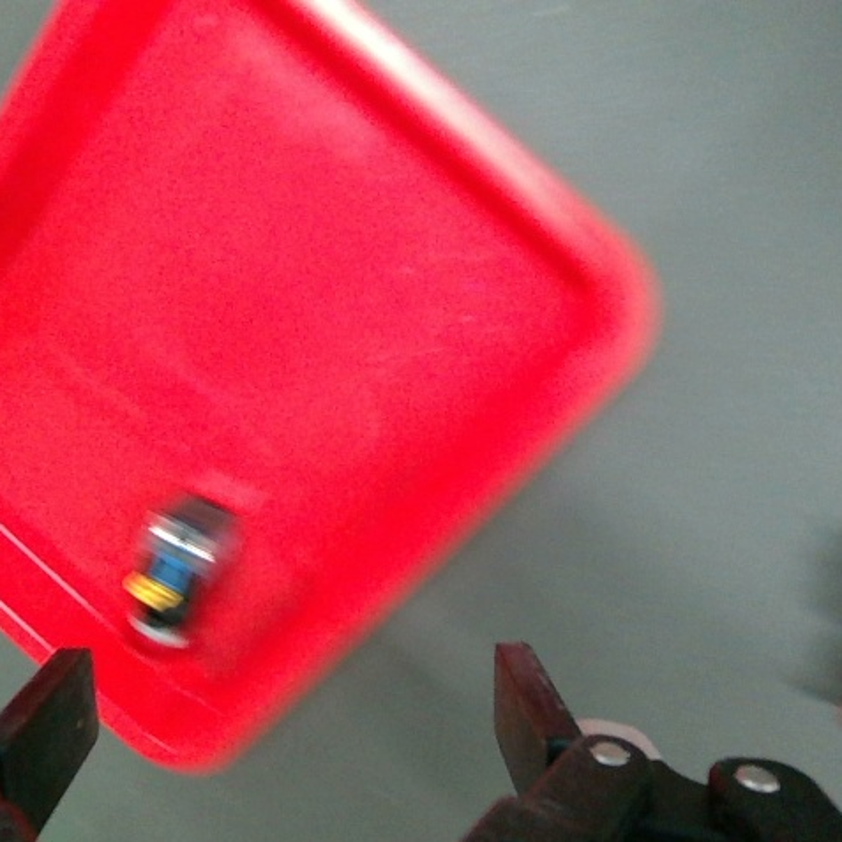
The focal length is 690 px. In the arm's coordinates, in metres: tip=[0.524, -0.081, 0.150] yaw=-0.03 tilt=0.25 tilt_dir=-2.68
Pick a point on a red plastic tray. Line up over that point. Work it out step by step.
Red plastic tray: pixel (302, 318)
Spot straight below the gripper: (394, 497)
Error right in the picture ≈ -0.041 m
Error up in the picture ≈ 0.082 m
Picture right, in the arm's axes = (cos(yaw), sin(yaw)) = (cos(-0.03), sin(-0.03)) = (1.000, -0.030)
Picture up, in the arm's axes = (-sin(yaw), cos(yaw)) = (0.030, 1.000)
Move = error right · picture right + error up · picture up = -0.041 · (1.000, -0.030) + 0.082 · (0.030, 1.000) = (-0.039, 0.083) m
New position = tip + move = (0.524, -0.081) + (-0.039, 0.083) = (0.485, 0.002) m
Length of the move = √((-0.039)² + 0.083²) = 0.092 m
Already lined up (within 0.02 m)? 0.092 ≥ 0.02, so no
